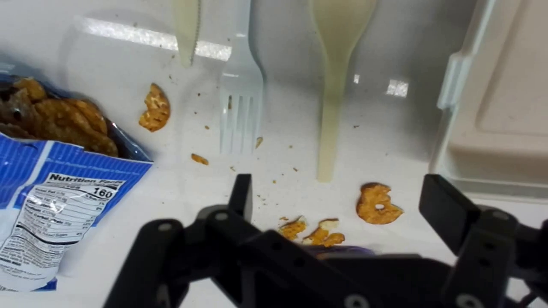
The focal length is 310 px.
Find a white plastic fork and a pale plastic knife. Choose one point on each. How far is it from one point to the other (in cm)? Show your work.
White plastic fork: pixel (242, 82), depth ≈ 19.7 cm
Pale plastic knife: pixel (185, 27), depth ≈ 18.4 cm
Difference in the image plane ≈ 4.3 cm
Depth difference = 19.7 − 18.4 = 1.3 cm
Straight-line distance = √(difference in the image plane² + depth difference²) = √(4.3² + 1.3²) = 4.5 cm
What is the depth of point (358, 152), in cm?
22.3
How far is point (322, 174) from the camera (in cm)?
23.2
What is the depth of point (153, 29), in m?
0.185
